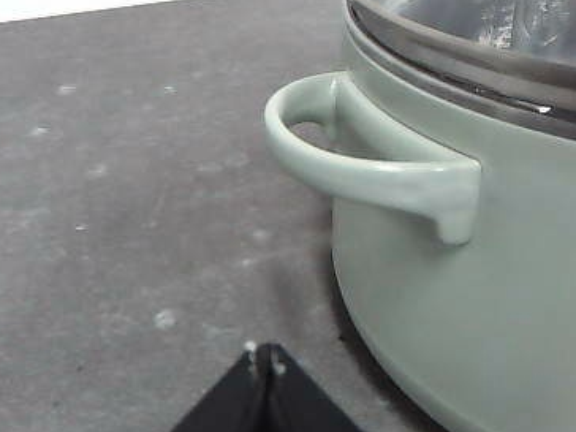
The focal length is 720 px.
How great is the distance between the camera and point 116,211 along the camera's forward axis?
407 millimetres

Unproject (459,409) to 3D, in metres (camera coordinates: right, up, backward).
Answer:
(0.054, -0.061, -0.228)

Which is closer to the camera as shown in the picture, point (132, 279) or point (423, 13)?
point (423, 13)

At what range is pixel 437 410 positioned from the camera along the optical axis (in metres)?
0.239

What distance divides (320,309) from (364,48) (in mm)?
148

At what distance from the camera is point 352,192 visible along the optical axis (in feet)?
0.598

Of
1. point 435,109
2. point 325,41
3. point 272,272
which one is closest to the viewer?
point 435,109

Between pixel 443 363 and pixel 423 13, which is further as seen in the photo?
pixel 423 13

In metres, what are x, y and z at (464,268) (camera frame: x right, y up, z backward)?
(0.048, -0.014, -0.197)

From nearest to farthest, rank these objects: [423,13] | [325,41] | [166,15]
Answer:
[423,13] → [325,41] → [166,15]

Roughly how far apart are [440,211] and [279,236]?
0.652ft

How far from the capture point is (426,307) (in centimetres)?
21.7

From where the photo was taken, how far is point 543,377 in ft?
0.648

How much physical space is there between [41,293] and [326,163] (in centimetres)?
21.5

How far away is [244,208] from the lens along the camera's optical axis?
40.1 centimetres

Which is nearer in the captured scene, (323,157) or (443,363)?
(323,157)

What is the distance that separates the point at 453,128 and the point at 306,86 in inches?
2.52

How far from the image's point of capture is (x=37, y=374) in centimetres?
30.2

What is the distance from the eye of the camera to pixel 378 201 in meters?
0.182

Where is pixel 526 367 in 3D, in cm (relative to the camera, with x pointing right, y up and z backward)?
(6.5, -4.2, -20.0)

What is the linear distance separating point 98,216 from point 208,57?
9.31 inches

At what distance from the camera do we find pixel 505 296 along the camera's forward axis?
19.3 cm
